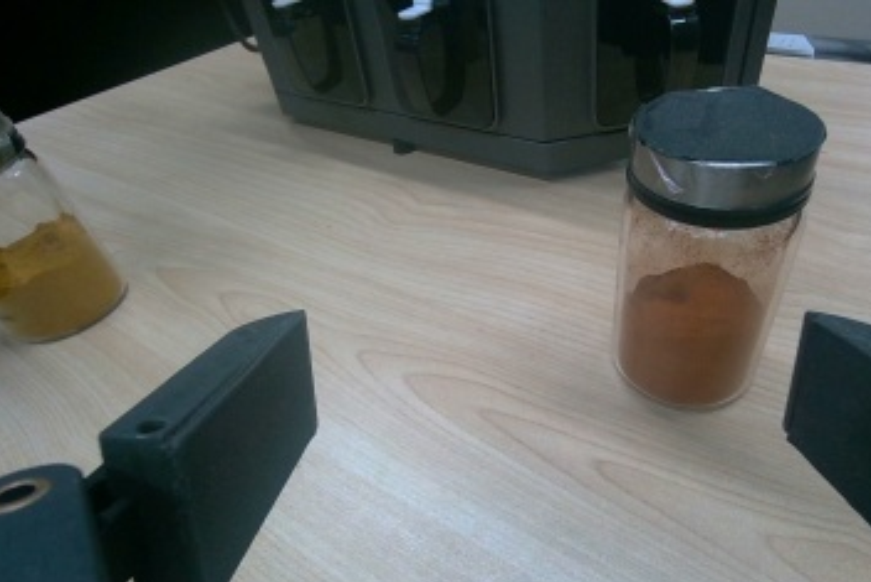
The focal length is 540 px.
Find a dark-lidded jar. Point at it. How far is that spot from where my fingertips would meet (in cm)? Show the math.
Where the fingertips would meet: at (544, 328), depth ≈ 11.2 cm
Dark-lidded jar: at (726, 142), depth ≈ 16.6 cm
Forward = object depth - fingertip depth = 16.6 - 11.2 = 5.4 cm
Right of the fingertips ≈ 6.1 cm
Down from the fingertips ≈ -5.5 cm
Distance = √(forward² + right² + down²) = √(5.4² + 6.1² + (-5.5)²) = 9.8 cm
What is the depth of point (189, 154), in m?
0.444
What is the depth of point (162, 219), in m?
0.367
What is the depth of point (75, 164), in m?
0.445
